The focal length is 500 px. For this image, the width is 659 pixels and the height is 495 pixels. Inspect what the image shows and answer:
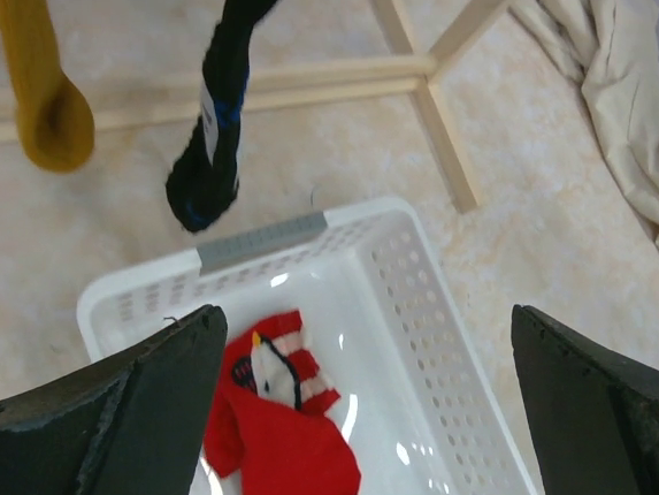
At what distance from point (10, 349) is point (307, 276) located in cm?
19.2

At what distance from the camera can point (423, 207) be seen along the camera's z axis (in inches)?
17.52

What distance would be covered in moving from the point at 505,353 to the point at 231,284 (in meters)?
0.249

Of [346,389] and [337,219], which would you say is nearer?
[337,219]

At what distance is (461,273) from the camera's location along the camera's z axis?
438mm

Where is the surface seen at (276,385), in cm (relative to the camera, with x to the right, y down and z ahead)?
(-3.6, 9.6, 34.8)

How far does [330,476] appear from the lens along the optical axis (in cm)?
32.1

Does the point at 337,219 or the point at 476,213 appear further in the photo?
the point at 476,213

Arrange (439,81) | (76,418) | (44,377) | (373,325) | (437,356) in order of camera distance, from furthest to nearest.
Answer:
(439,81), (373,325), (437,356), (44,377), (76,418)

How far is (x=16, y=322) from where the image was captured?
31.0cm

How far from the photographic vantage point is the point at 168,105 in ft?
1.233

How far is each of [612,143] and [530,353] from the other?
0.533 m

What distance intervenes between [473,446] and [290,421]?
133mm

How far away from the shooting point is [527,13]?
22.28 inches

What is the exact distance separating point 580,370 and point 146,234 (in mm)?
313

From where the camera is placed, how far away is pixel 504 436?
308mm

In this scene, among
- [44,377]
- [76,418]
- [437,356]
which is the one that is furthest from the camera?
[437,356]

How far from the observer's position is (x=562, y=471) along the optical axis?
105 millimetres

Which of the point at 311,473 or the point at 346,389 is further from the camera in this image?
the point at 346,389

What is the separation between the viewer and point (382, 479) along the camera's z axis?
355mm

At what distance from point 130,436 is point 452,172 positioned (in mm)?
409

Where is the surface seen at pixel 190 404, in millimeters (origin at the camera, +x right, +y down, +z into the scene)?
(-33, 38, 122)

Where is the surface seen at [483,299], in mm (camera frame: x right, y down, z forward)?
(139, 47, 439)
